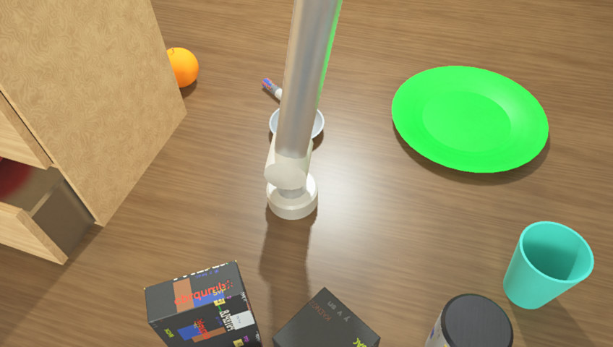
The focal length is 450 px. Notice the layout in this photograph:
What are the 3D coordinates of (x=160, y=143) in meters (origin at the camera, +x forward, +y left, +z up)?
(0.784, 0.254, 0.052)

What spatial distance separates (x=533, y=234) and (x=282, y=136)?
0.337 metres

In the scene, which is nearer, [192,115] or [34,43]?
[34,43]

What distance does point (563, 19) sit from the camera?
0.990m

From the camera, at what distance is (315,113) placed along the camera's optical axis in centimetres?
54.5

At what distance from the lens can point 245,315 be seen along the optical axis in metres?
0.463

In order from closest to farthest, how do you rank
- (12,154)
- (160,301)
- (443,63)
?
(160,301) < (12,154) < (443,63)

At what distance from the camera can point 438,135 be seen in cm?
78.1

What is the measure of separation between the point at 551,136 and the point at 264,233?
520mm

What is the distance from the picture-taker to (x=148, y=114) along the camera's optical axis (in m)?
0.730

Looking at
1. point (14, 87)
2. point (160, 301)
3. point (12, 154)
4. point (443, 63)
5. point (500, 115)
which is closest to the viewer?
point (160, 301)

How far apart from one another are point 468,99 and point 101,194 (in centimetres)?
64.9

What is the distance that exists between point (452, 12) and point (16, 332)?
1011mm

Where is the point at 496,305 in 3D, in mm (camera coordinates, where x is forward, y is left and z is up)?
(482, -204, -141)

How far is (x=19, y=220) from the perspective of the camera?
551mm

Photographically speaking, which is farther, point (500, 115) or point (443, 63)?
point (443, 63)

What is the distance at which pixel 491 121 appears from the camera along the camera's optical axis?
79.9cm

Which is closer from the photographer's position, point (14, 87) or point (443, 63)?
point (14, 87)

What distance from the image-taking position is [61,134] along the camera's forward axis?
56.7 cm

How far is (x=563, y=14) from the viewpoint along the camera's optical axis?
1.002 metres

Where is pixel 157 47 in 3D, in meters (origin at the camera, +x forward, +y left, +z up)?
(0.710, 0.234, 0.199)

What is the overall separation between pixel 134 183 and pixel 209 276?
367 millimetres

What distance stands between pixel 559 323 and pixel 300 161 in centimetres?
39.3
